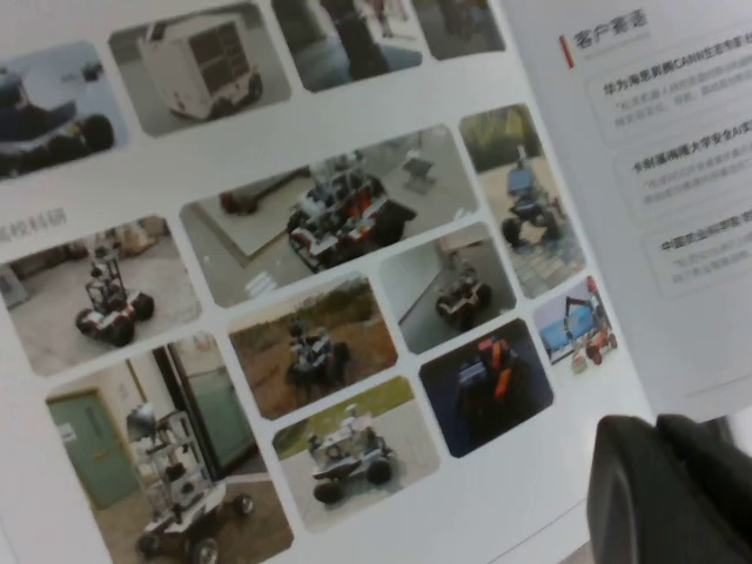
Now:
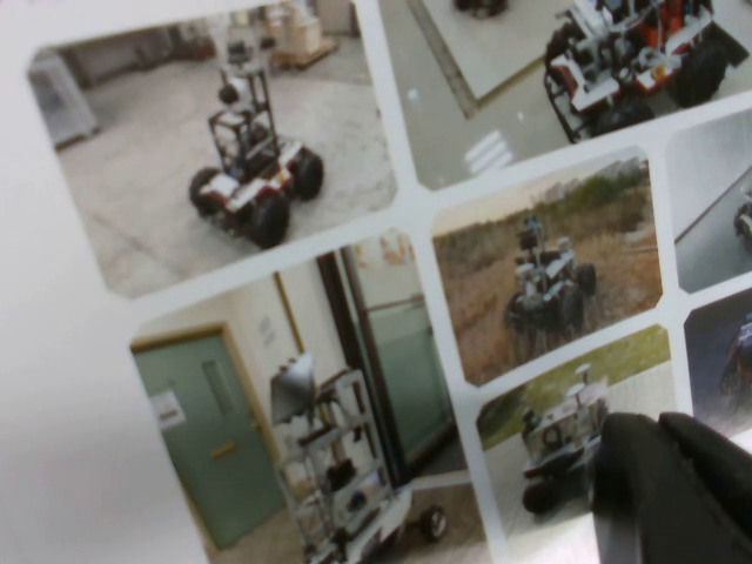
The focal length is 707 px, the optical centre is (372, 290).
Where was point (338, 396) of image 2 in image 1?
[171, 426]
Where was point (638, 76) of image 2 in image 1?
[349, 233]
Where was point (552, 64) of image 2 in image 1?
[292, 233]
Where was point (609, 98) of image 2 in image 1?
[333, 246]
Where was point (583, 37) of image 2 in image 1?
[309, 217]
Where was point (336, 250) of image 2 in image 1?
[165, 345]
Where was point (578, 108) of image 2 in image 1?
[314, 254]
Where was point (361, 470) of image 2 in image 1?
[189, 470]
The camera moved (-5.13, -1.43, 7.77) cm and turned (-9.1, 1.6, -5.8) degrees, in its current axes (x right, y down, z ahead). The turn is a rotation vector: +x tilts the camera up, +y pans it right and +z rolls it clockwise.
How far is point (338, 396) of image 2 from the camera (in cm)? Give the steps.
Match in image 1: (171, 426)
Lens distortion: small
Without the rotation = (171, 426) rotated by (9.1, -1.6, 5.8) degrees = (146, 291)
Parallax in x = 146 - 338 = -192 px
Pixels from centre = 146 - 372 = -226 px
Depth = (focal length * move right - pixels from centre * move ahead) / parallax = (707 * (-5.13) - (-226) * 7.77) / (-192) = (-3626.91 - (-1756.02)) / (-192) = -1870.89 / (-192) = 9.7 cm
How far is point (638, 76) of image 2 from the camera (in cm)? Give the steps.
Match in image 1: (349, 233)
Lens distortion: small
Without the rotation = (349, 233) rotated by (9.1, -1.6, 5.8) degrees = (340, 114)
Parallax in x = 340 - 638 = -298 px
Pixels from centre = 340 - 372 = -32 px
Depth = (focal length * move right - pixels from centre * move ahead) / parallax = (707 * (-5.13) - (-32) * 7.77) / (-298) = (-3626.91 - (-248.64)) / (-298) = -3378.27 / (-298) = 11.3 cm
